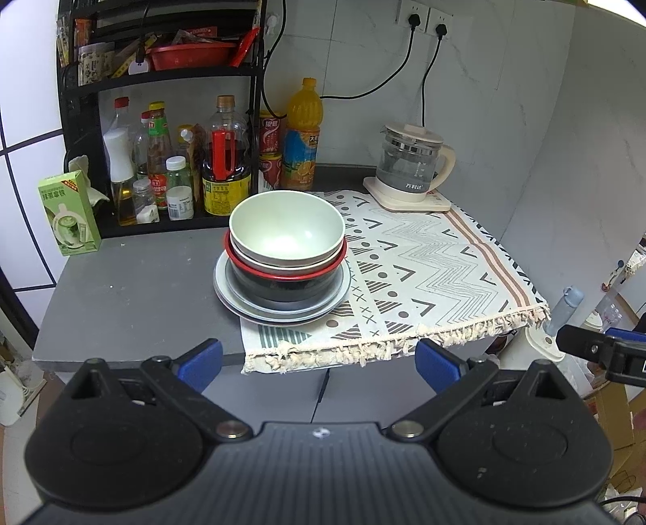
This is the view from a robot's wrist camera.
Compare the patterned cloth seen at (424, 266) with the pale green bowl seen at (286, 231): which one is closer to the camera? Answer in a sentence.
For the patterned cloth seen at (424, 266) versus the pale green bowl seen at (286, 231), closer to the camera is the pale green bowl.
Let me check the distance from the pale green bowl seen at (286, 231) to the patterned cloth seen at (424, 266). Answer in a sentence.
The real-world distance between the pale green bowl seen at (286, 231) and the patterned cloth seen at (424, 266) is approximately 27.7cm.
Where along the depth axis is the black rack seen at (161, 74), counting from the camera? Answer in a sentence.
Relative to the camera, the black rack seen at (161, 74) sits at a depth of 37.4cm.
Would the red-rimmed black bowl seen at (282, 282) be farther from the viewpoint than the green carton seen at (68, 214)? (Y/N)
N
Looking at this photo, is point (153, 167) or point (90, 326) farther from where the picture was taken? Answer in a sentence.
Between point (153, 167) and point (90, 326), the greater distance from the camera belongs to point (153, 167).
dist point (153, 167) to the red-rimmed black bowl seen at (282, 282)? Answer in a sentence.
The distance separating point (153, 167) and the red-rimmed black bowl seen at (282, 282) is roughly 38.6cm.
